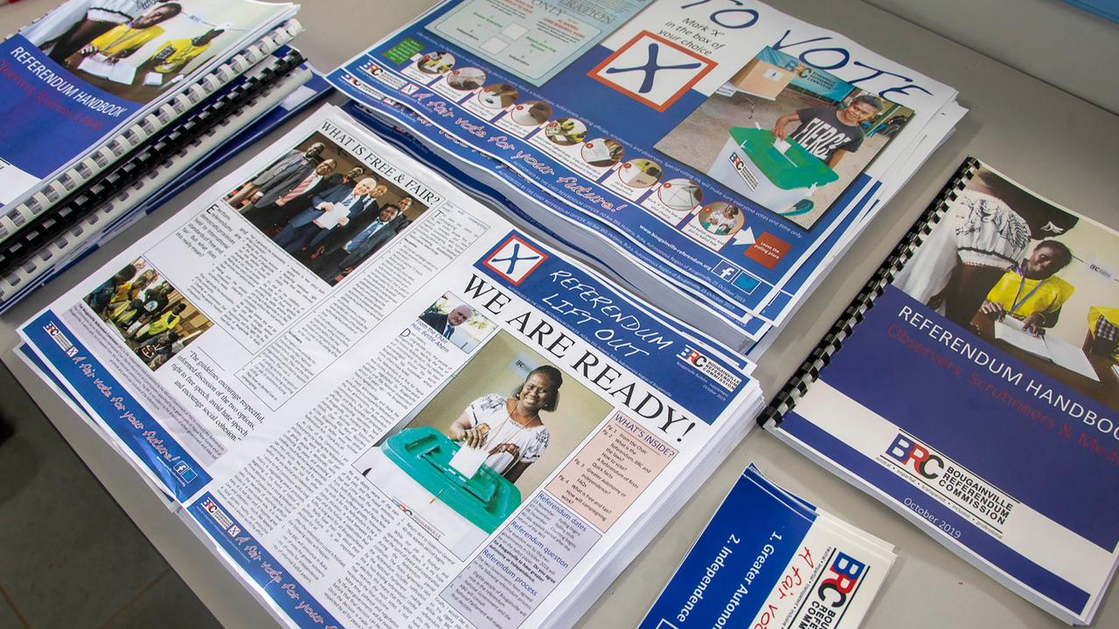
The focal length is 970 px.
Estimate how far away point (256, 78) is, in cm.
83.5
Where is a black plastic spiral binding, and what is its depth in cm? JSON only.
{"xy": [865, 298], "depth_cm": 71.6}
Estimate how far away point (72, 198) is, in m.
0.77
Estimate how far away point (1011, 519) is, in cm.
63.5
